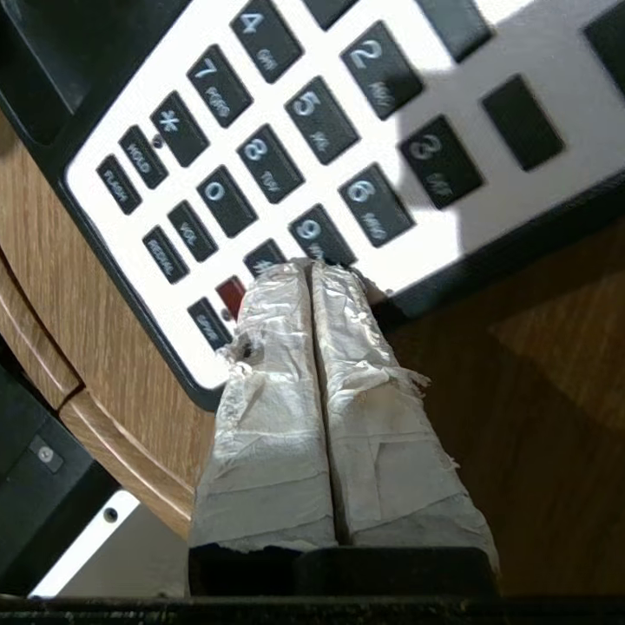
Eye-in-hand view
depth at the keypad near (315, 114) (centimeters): 11
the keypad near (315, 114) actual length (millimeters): 14
